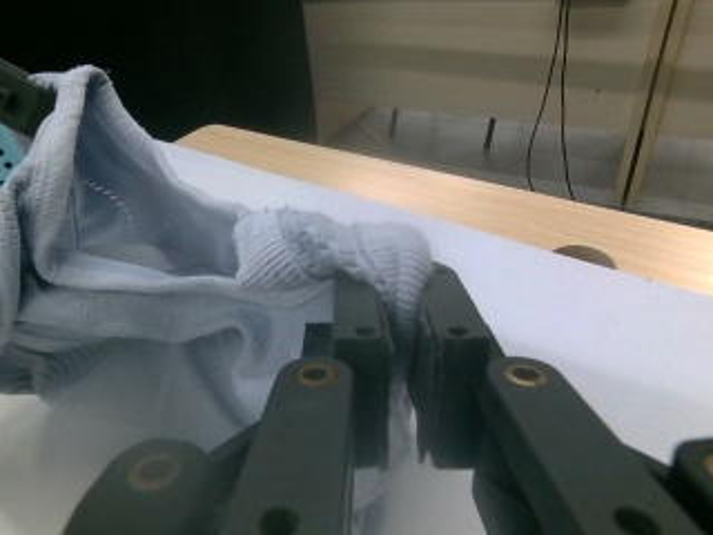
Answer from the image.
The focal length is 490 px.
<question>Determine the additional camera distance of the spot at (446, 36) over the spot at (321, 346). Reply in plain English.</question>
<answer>By about 132.0 cm.</answer>
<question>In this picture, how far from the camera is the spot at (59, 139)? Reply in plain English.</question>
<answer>Roughly 16.2 cm.</answer>
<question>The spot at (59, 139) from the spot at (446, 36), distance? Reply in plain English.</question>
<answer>Looks like 144.2 cm.</answer>
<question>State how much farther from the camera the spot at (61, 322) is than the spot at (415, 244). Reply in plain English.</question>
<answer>6.5 cm.</answer>
